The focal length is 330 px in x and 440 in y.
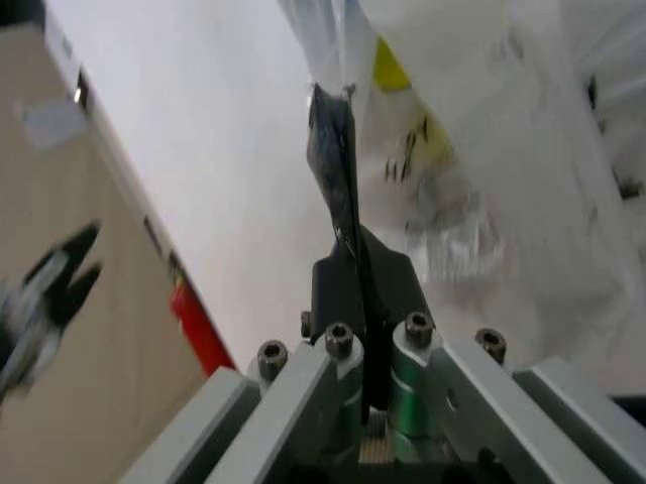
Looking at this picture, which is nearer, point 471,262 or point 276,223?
point 471,262

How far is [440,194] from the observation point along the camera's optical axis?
15.90 inches

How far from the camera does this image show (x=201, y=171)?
710 millimetres

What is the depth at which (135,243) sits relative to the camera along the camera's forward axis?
2021 millimetres

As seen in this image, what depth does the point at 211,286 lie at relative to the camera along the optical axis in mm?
871

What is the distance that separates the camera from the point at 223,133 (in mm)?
622

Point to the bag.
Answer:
[474,151]

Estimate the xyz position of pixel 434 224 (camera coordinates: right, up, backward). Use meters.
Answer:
(0.148, 0.019, -0.419)

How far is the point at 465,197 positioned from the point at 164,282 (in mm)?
2052

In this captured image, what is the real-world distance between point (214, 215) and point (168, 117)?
0.184 meters

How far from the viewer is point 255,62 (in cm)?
51.5

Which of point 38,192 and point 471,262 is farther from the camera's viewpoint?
point 38,192

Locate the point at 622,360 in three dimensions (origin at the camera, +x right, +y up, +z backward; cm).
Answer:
(32.5, -9.3, -34.7)

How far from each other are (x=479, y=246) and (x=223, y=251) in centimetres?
57.0

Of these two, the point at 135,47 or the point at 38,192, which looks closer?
the point at 135,47

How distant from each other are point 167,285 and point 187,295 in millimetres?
1317

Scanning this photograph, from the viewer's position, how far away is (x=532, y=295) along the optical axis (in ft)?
1.213

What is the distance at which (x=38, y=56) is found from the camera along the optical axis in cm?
193.5
